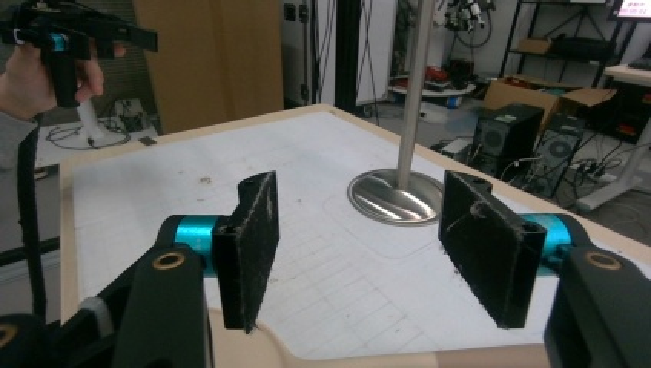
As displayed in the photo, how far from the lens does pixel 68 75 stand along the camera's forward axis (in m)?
0.389

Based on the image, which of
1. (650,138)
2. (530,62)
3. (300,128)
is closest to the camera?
(300,128)

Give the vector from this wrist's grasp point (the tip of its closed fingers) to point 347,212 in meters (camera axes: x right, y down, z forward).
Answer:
(0.021, 0.031, 0.325)

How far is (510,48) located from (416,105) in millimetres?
2976

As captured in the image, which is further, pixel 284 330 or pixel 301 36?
pixel 301 36

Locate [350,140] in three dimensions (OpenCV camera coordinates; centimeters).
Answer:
(4.9, -8.4, 64.6)

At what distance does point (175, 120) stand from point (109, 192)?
5.276 ft

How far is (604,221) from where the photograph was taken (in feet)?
4.788

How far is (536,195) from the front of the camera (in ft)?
5.341

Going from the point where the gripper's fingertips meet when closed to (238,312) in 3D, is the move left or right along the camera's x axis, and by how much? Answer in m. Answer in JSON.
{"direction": "left", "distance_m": 0.027}

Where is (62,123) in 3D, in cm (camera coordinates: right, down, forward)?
(-185.8, -42.6, 233.8)

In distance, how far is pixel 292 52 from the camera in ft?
7.680

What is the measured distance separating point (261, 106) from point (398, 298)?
196.8 cm

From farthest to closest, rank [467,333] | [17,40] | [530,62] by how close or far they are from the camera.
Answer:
[530,62], [17,40], [467,333]

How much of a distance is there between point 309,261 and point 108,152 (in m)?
0.504

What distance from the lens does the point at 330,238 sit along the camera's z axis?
0.392 metres

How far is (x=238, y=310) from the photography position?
0.072m

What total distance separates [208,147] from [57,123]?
95.61 inches

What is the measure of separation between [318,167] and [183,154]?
0.810 feet

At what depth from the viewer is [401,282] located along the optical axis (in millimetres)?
332

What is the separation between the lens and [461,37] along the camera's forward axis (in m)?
3.137

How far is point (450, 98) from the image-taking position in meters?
2.828

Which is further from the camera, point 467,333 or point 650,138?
point 650,138

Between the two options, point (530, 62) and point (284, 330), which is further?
point (530, 62)

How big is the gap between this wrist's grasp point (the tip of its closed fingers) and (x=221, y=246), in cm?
5.3

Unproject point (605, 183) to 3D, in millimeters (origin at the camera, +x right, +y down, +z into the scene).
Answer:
(1443, -2, 1704)

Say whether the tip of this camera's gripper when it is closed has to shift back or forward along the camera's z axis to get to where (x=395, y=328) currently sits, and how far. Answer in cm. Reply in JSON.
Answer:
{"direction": "forward", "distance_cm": 17.5}
